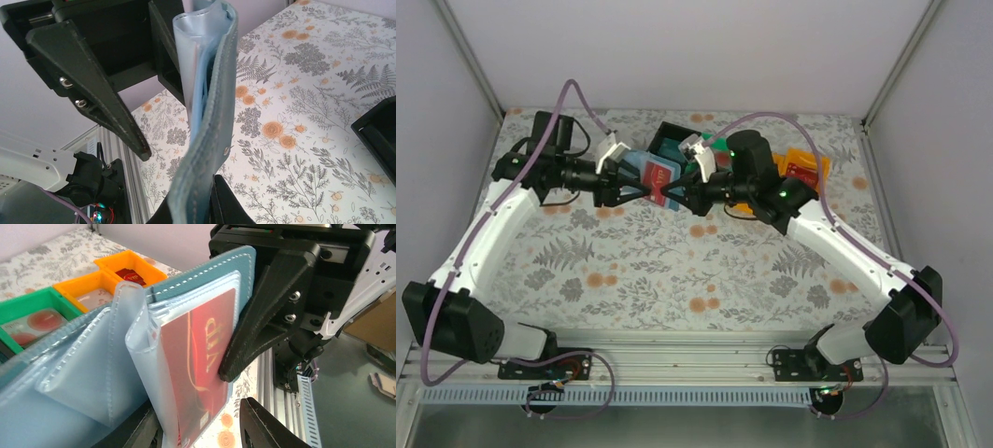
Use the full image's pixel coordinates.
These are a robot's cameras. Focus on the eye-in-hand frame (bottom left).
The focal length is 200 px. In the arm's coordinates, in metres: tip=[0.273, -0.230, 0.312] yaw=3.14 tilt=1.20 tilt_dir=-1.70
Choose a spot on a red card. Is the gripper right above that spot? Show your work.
Red card: pixel (200, 359)
Where the gripper would land: (194, 419)
Offset right in the picture ≈ -0.006 m (measured in the arm's xy plane; from this camera angle, the point appears right of the landing spot)
Offset up in the picture ≈ 0.017 m
Picture right, in the arm's axes = (cos(yaw), sin(yaw)) = (cos(3.14), sin(3.14)) = (-1.000, 0.002)
Picture up, in the arm's axes = (-sin(yaw), cos(yaw)) = (-0.002, -1.000)
Move = offset right * picture right + offset up * picture up = -0.006 * (-1.000, 0.002) + 0.017 * (-0.002, -1.000) = (0.006, -0.017) m
Goal = tip + move = (0.273, -0.230) + (0.006, -0.017) = (0.279, -0.247) m
Distance to move = sqrt(0.006^2 + (-0.017)^2) = 0.018 m
Lined up (within 0.02 m)? 0.018 < 0.02, so yes
